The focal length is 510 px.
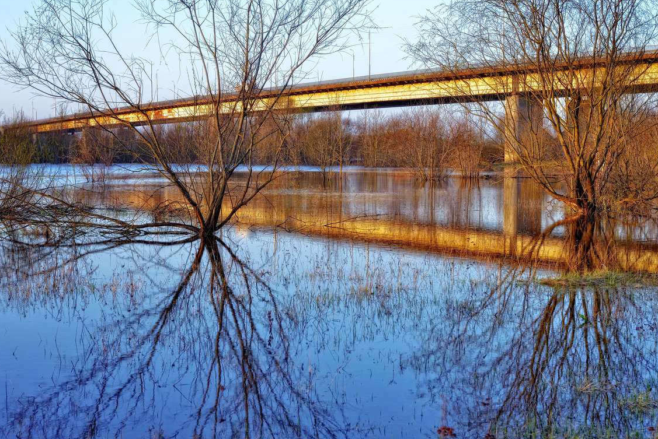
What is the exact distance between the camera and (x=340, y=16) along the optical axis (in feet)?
35.3

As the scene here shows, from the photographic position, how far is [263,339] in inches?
229

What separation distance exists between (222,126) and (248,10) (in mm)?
2967

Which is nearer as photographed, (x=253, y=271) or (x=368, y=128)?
(x=253, y=271)

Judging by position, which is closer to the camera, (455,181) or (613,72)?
(613,72)

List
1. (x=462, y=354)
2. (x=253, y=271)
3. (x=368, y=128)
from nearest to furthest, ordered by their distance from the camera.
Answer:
(x=462, y=354)
(x=253, y=271)
(x=368, y=128)

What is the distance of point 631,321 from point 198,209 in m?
9.39

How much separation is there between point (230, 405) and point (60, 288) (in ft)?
16.6

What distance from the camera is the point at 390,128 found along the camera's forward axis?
2201 inches

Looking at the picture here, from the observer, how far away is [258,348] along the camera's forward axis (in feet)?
18.1

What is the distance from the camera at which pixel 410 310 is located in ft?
22.7

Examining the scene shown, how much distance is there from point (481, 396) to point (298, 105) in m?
34.6

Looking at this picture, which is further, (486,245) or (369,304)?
(486,245)

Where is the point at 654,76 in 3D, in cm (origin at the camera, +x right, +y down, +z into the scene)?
(1277, -563, 1983)

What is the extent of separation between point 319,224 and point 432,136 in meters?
22.6

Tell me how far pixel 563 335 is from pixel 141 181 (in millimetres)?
37743

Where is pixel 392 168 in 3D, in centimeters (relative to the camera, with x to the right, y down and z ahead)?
(761, -613, 6124)

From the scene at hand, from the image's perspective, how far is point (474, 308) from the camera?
681cm

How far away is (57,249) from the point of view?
1130 centimetres

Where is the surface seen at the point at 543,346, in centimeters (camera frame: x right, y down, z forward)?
(228, 136, 540)

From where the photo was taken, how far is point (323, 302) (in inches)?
286

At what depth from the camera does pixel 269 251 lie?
11242 millimetres

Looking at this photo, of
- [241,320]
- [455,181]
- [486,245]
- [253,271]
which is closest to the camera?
[241,320]
